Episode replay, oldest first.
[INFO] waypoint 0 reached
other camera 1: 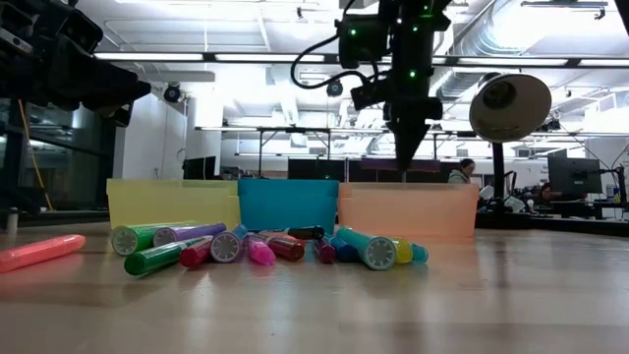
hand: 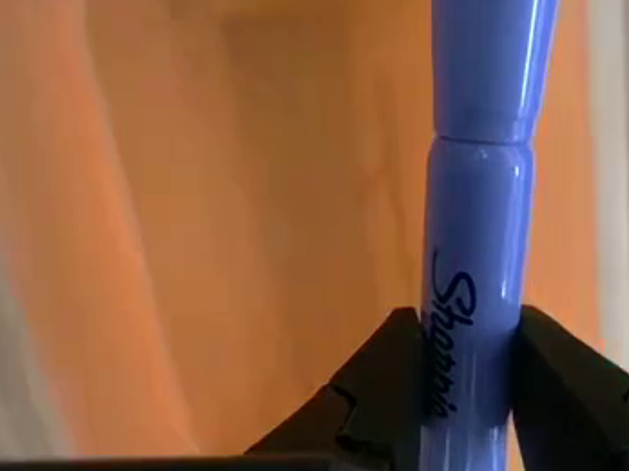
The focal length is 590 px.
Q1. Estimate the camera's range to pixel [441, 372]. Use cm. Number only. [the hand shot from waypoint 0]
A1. 8.9

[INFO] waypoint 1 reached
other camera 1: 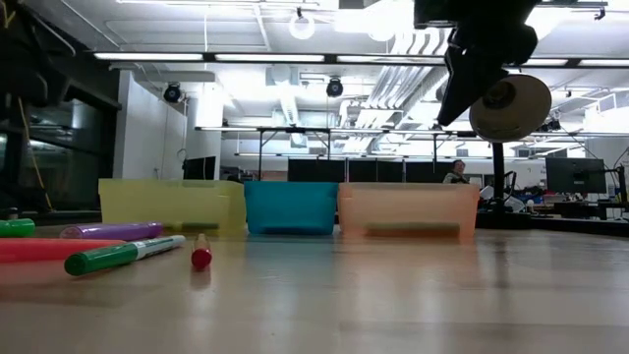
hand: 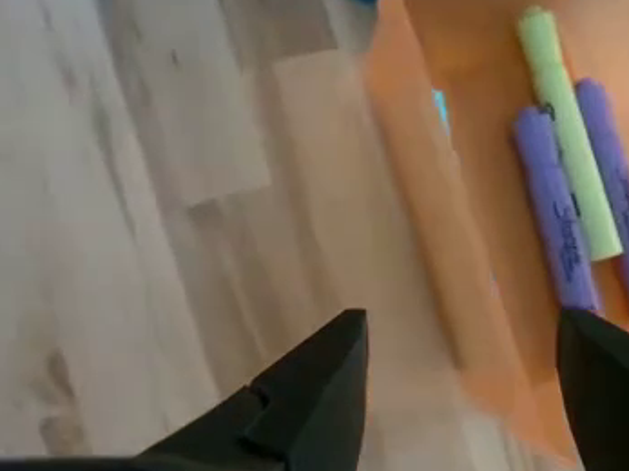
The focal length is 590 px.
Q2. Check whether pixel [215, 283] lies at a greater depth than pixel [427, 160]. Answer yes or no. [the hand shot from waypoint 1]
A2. Yes

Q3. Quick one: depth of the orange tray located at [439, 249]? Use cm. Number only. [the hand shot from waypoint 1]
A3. 22.2

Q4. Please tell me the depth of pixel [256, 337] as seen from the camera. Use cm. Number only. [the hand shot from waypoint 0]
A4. 20.8

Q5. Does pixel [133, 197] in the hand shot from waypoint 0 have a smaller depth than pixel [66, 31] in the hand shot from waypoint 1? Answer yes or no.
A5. Yes

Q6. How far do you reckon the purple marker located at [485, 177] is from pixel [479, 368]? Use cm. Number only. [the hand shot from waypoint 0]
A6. 2.9

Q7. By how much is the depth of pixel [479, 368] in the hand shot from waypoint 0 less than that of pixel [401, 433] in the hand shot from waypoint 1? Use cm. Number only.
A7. 15.2

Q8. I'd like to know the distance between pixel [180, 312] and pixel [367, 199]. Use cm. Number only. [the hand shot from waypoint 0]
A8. 7.2

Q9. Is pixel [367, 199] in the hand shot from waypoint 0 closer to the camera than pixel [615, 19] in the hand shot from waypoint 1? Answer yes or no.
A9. Yes

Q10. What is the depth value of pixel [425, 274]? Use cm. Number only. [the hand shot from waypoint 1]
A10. 24.9

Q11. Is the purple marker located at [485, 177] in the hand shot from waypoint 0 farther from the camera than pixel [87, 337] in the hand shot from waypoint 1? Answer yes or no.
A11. No

